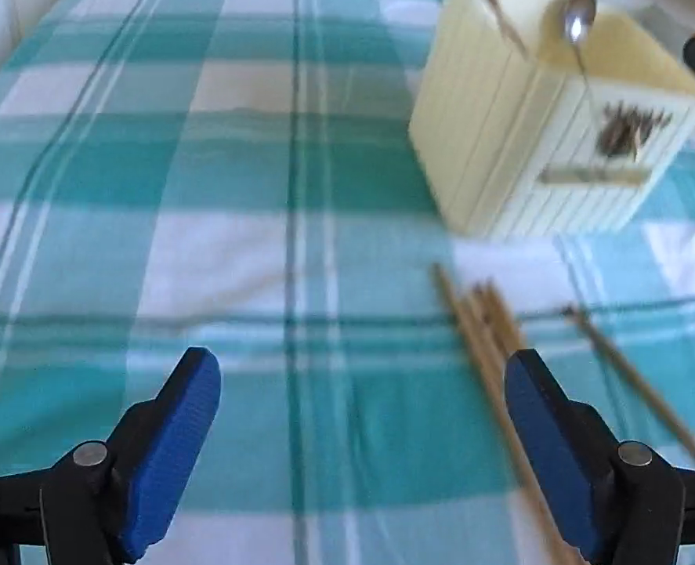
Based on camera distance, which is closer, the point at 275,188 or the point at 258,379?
the point at 258,379

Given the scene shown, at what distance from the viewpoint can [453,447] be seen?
0.219 metres

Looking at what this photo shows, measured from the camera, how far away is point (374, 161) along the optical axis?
32.3 cm

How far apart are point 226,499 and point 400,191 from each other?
21.3 cm

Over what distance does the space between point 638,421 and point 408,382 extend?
0.456 ft

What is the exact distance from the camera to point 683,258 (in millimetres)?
317

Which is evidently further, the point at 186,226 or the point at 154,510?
the point at 186,226

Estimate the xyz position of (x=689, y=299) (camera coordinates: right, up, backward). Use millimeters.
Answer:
(251, -20, -294)

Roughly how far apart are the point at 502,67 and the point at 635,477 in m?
0.202

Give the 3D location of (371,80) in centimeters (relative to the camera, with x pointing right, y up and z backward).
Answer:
(2.0, 17.0, -38.3)

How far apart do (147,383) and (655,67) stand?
37.0 cm

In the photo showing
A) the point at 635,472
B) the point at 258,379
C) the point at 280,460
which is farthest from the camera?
the point at 258,379

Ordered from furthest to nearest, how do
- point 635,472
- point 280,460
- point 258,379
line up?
1. point 258,379
2. point 280,460
3. point 635,472

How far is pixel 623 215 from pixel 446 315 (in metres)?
0.161

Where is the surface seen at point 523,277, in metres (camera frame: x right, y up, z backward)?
(0.107, 0.001, -0.284)

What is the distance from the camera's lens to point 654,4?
57.5 centimetres

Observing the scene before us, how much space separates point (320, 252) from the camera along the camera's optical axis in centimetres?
27.3

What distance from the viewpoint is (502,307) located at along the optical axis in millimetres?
264

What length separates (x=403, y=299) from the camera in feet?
0.863

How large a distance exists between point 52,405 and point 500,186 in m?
0.259

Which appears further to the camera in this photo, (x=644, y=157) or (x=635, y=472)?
(x=644, y=157)

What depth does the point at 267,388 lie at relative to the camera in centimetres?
22.3

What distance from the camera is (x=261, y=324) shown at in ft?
0.793
